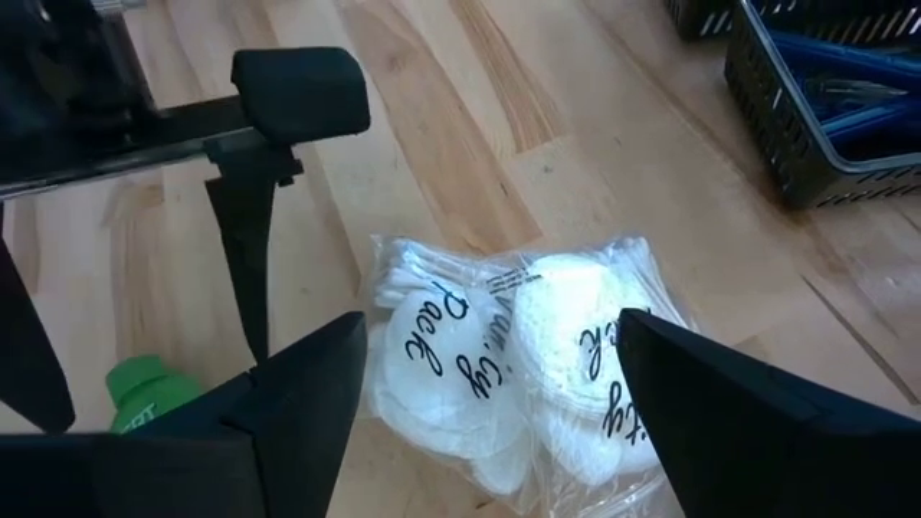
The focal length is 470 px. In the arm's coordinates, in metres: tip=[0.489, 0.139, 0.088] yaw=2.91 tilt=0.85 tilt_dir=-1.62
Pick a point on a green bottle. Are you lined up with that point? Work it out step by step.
Green bottle: pixel (148, 389)
Going straight down, the gripper lands at: (522, 383)
Offset right in the picture ≈ -0.150 m
Offset up in the picture ≈ 0.003 m
Picture right, in the arm's axes = (cos(yaw), sin(yaw)) = (cos(2.91), sin(2.91)) = (-0.973, 0.230)
Picture up, in the arm's axes = (-sin(yaw), cos(yaw)) = (-0.230, -0.973)
Move = offset right × picture right + offset up × picture up = -0.150 × (-0.973, 0.230) + 0.003 × (-0.230, -0.973) = (0.145, -0.037) m
Target = tip + move = (0.489, 0.139) + (0.145, -0.037) = (0.634, 0.102) m
Distance to move = √(0.145² + (-0.037)²) = 0.150 m
Lined up (within 0.02 m)? 0.150 ≥ 0.02, so no
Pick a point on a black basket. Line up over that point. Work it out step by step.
Black basket: pixel (823, 180)
Going straight down, the gripper lands at: (522, 383)
Offset right in the picture ≈ 0.118 m
Offset up in the picture ≈ 0.072 m
Picture right, in the arm's axes = (cos(yaw), sin(yaw)) = (cos(2.91), sin(2.91)) = (-0.973, 0.230)
Picture up, in the arm's axes = (-sin(yaw), cos(yaw)) = (-0.230, -0.973)
Move = offset right × picture right + offset up × picture up = 0.118 × (-0.973, 0.230) + 0.072 × (-0.230, -0.973) = (-0.131, -0.043) m
Target = tip + move = (0.489, 0.139) + (-0.131, -0.043) = (0.358, 0.096) m
Distance to move = √((-0.131)² + (-0.043)²) = 0.138 m
Already lined up (within 0.02 m)? 0.138 ≥ 0.02, so no
